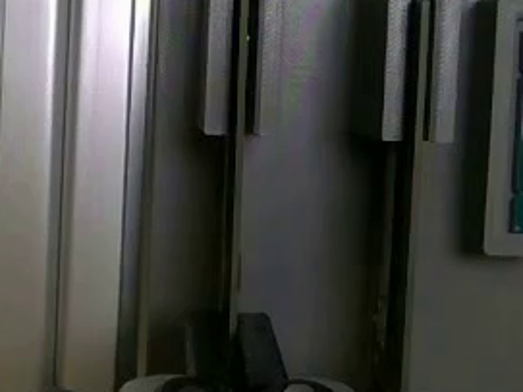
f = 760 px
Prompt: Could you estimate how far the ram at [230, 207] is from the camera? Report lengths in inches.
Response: 6.6 inches

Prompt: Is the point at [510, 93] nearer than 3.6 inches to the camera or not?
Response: no

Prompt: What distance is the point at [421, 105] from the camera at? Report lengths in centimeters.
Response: 15.2 centimeters

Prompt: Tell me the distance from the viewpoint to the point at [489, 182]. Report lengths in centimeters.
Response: 17.6 centimeters

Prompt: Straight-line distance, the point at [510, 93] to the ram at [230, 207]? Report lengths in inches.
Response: 2.6 inches

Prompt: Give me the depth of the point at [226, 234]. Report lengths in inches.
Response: 6.7 inches

